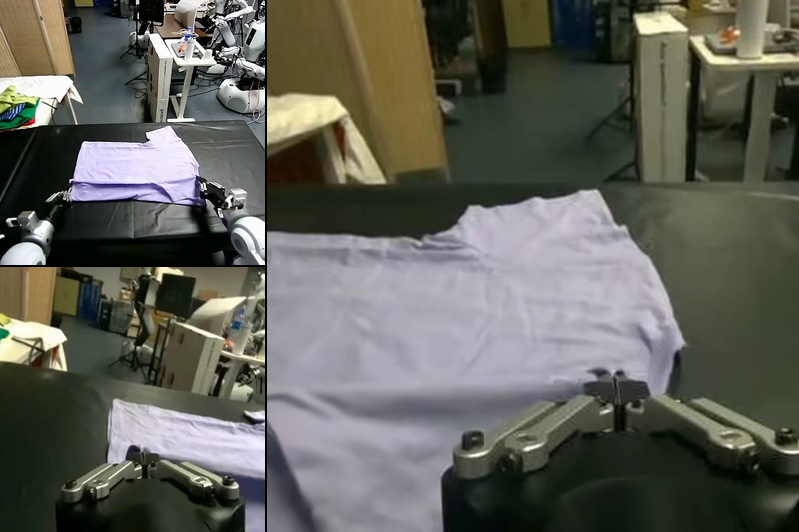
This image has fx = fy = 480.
What is the distance between the camera and the lavender T-shirt at (401, 325)? Use a full sentence.
Along the camera's viewing axis, the lavender T-shirt at (401, 325) is 37.8 centimetres out.

What is the distance between the camera and the white cabinet at (659, 89)? Use a full sentence.
Along the camera's viewing axis, the white cabinet at (659, 89) is 115.0 centimetres out.

What is the distance between the camera and the point at (467, 179)? Use a full sentence.
Along the camera's viewing axis, the point at (467, 179) is 296.0 centimetres out.

What is the distance between the camera and the point at (482, 224)? Use a full sentence.
Along the camera's viewing axis, the point at (482, 224) is 51.1 centimetres out.

What is the distance between the camera and the point at (526, 94)? Use a full sentence.
Along the camera's viewing axis, the point at (526, 94) is 480.4 centimetres out.

What is the distance between the camera and the point at (410, 395)? Use a full sentence.
Along the camera's viewing axis, the point at (410, 395) is 29.8 centimetres out.

